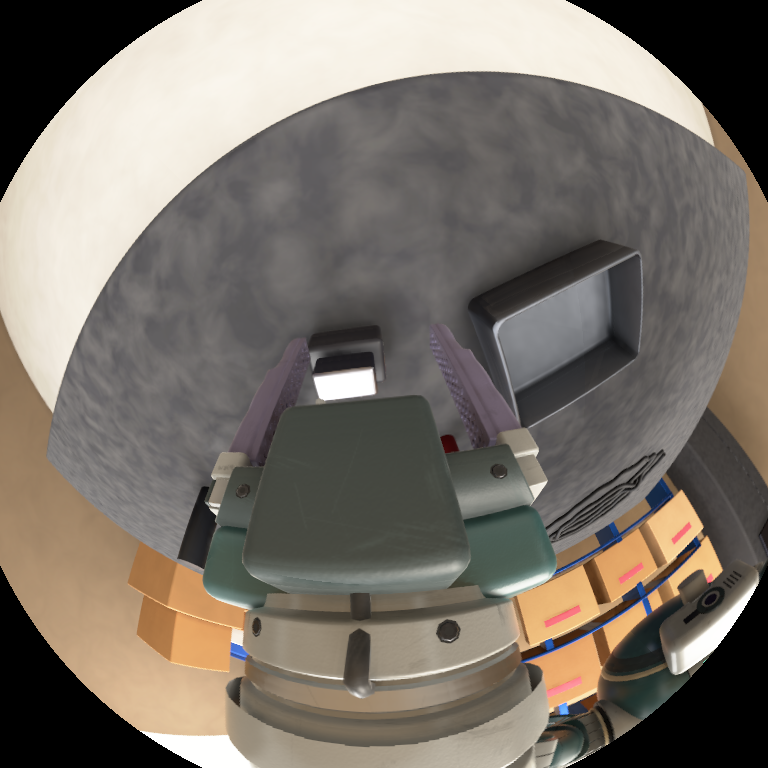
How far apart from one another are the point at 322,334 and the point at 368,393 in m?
0.066

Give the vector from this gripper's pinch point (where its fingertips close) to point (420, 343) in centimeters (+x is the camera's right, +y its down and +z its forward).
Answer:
(4.3, -0.8, 5.9)

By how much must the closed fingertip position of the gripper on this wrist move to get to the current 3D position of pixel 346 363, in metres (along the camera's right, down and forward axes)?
(-0.016, 0.014, 0.010)

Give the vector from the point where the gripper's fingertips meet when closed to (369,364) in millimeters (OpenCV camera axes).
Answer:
(0, 15, 6)

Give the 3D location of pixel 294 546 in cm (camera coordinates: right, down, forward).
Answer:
(-1.2, 2.1, 2.7)

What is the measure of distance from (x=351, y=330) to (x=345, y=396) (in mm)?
58

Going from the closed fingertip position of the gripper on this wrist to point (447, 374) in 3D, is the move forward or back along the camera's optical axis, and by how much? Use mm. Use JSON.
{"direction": "back", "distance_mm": 38}

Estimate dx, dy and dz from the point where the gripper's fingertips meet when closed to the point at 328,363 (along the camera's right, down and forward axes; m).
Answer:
(-0.029, 0.013, 0.013)

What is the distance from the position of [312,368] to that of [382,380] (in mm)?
57

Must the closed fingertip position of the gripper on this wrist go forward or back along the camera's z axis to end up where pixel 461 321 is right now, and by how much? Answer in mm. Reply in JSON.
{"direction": "forward", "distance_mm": 49}

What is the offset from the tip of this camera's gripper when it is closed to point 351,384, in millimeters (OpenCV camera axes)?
(-12, 28, 8)

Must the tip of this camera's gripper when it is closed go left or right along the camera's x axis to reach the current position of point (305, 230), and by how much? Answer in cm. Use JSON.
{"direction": "left", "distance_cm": 4.9}

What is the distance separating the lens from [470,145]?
12.7cm

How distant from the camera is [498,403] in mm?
93

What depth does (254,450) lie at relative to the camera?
83 mm

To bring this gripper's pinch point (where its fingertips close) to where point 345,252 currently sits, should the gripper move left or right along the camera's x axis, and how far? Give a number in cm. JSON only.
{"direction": "left", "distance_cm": 1.9}

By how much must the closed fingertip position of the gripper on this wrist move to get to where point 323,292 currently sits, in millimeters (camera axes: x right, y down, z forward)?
(-38, -45, 26)

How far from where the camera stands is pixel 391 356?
0.756 feet

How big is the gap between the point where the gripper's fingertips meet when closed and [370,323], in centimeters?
5.0

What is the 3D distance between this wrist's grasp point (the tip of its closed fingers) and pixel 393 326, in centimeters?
5.5
